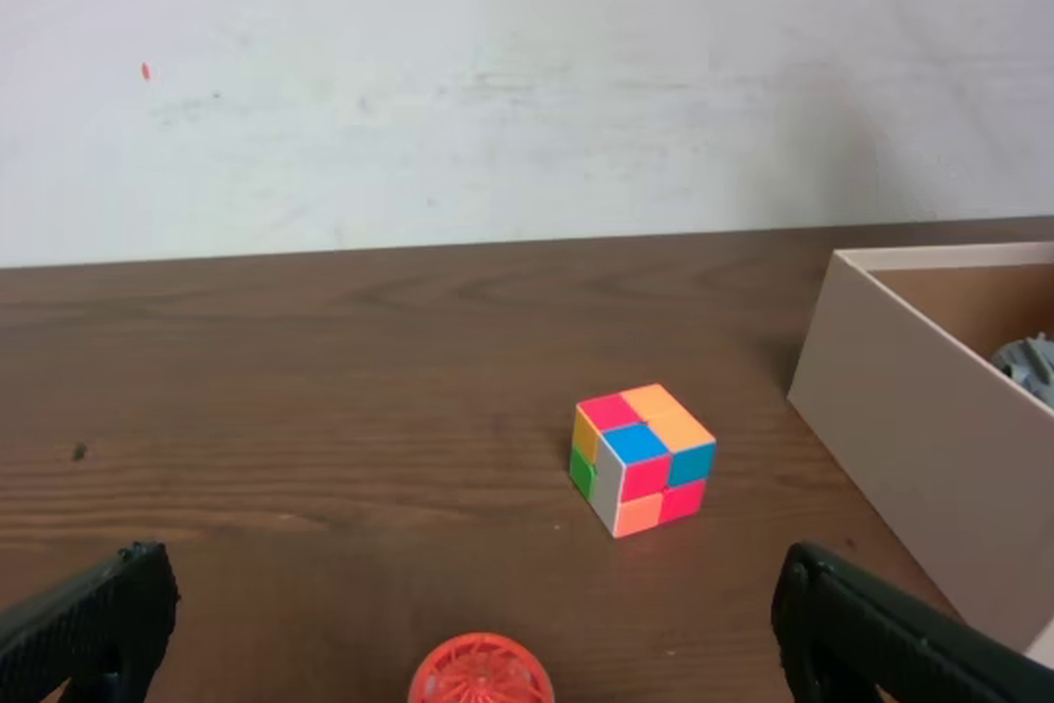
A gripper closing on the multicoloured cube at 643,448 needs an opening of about 0.076 meters.
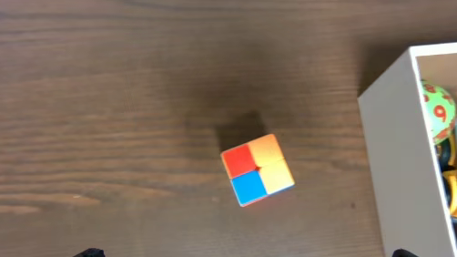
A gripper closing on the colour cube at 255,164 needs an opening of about 0.050 meters.
